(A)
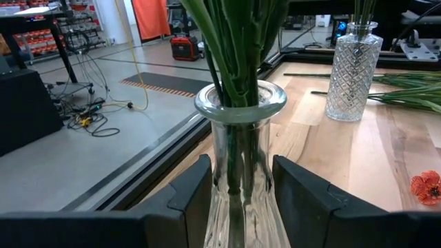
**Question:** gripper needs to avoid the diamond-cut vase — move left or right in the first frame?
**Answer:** left

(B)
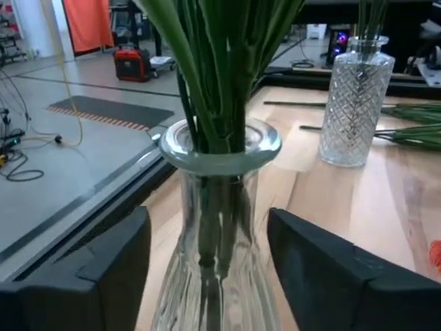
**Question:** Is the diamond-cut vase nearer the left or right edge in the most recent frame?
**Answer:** right

